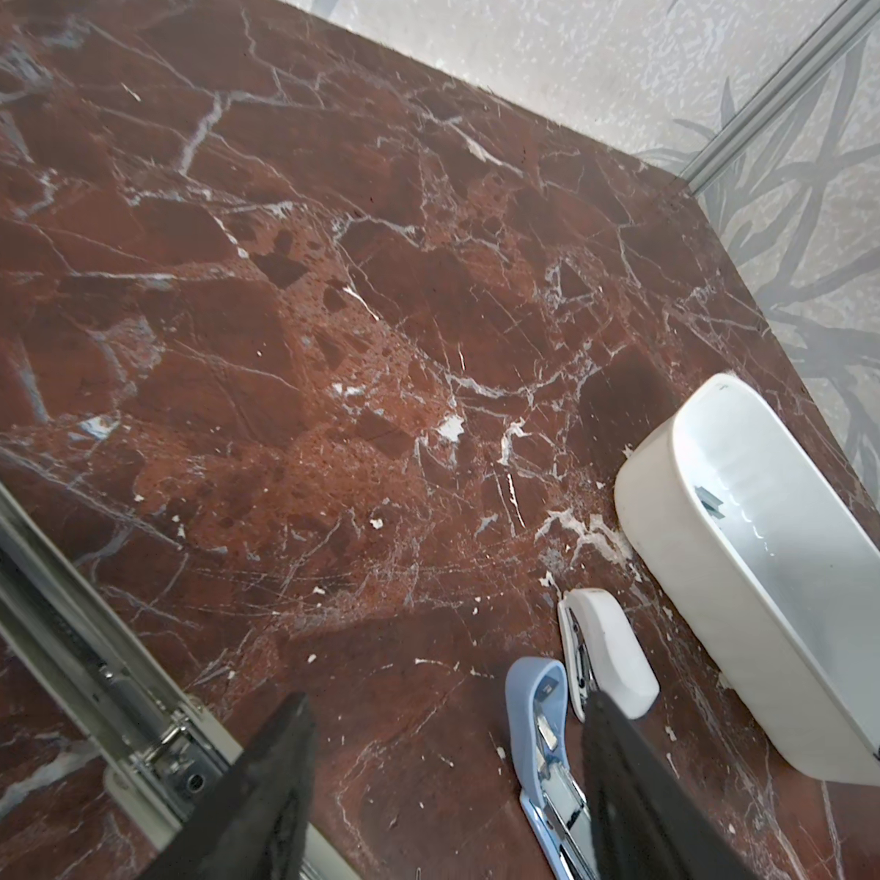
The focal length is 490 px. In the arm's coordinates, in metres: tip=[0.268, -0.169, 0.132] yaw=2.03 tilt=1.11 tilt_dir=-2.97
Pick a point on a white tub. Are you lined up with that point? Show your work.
White tub: at (819, 591)
Spot straight below the gripper: (278, 751)
Error right in the image ~ 0.397 m
Error up in the image ~ 0.104 m
Image right, in the arm's axes = (cos(yaw), sin(yaw)) = (cos(2.03), sin(2.03)) = (-0.443, 0.896)
Image up, in the arm's axes = (-sin(yaw), cos(yaw)) = (-0.896, -0.443)
Move = error right * image right + error up * image up = 0.397 * (-0.443, 0.896) + 0.104 * (-0.896, -0.443) = (-0.269, 0.310) m
Goal = tip + move = (0.268, -0.169) + (-0.269, 0.310) = (-0.001, 0.141) m
Distance to move = sqrt((-0.269)**2 + 0.310**2) = 0.410 m
Lined up (within 0.02 m)? 0.410 >= 0.02, so no
